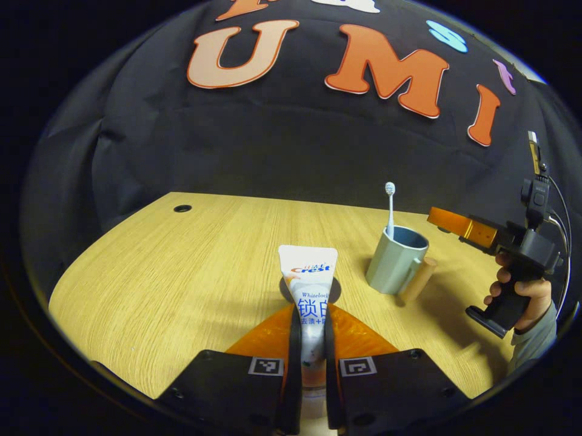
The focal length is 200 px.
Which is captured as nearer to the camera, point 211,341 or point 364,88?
point 211,341

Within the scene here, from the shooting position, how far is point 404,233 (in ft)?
1.060

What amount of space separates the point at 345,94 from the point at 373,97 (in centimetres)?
9.6

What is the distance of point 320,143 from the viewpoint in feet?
1.978

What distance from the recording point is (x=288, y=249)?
15.0 centimetres

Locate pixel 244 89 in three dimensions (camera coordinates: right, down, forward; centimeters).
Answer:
(-16.2, -46.8, 48.5)

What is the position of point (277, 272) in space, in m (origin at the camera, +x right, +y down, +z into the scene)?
(-0.026, 0.119, 0.358)

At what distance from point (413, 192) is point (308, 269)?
0.753 meters

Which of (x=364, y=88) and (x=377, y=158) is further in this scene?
(x=377, y=158)

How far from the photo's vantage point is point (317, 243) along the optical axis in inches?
18.41

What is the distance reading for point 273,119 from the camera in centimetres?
55.7

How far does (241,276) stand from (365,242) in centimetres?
32.8

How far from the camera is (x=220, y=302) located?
0.273 metres

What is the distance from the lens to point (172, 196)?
67.4 cm

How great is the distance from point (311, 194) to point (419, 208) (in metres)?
0.491

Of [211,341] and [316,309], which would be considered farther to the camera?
[211,341]

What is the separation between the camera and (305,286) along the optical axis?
128 mm

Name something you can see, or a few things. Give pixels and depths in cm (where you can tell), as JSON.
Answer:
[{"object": "toothbrush", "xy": [390, 209]}, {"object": "cup", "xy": [394, 261], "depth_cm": 27.9}, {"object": "wooden desktop", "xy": [177, 273], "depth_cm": 32.0}, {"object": "toothpaste tube", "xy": [309, 290], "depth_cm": 12.5}]
